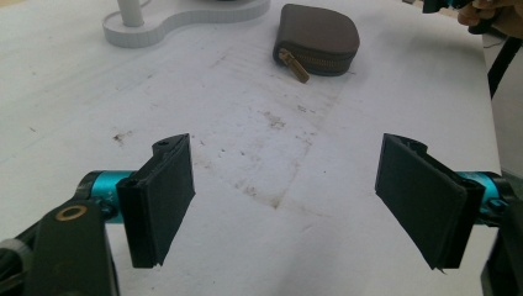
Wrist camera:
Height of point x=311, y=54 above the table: 2cm.
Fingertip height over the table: 6cm.
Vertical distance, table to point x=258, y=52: 0cm.
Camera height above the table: 15cm.
